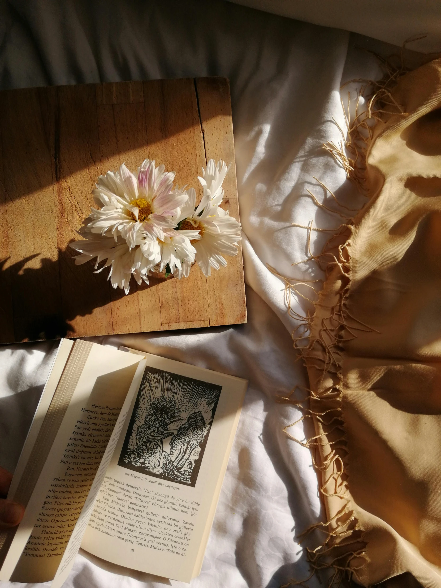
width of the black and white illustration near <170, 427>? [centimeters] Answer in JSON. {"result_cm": 7.2}
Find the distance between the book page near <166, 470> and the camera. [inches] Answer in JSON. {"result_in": 22.6}
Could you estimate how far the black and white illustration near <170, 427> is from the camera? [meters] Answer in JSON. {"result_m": 0.580}
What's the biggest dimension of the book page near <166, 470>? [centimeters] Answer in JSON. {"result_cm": 19.0}
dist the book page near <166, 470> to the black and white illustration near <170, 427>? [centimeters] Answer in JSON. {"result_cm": 3.9}
